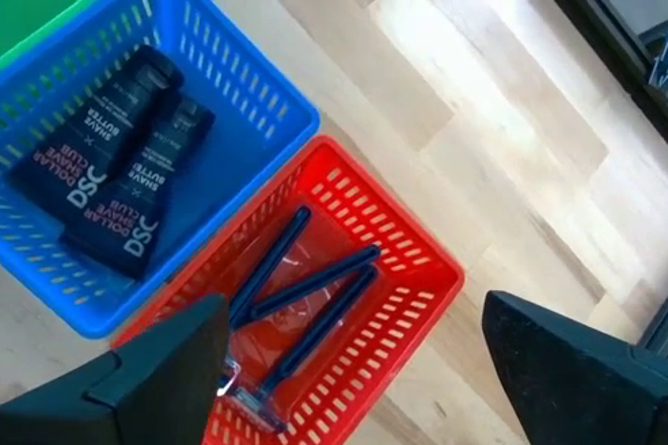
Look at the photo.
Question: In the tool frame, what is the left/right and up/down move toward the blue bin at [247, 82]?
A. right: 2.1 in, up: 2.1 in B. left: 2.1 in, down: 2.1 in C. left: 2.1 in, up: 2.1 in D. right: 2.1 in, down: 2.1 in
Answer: C

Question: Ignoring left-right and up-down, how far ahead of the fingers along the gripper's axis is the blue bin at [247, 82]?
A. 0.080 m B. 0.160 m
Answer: B

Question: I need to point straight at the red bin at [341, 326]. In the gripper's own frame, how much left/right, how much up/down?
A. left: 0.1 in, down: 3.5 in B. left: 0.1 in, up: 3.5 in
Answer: A

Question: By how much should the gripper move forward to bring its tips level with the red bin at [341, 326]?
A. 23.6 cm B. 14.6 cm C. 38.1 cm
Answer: B

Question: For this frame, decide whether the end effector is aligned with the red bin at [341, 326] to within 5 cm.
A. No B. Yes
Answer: A

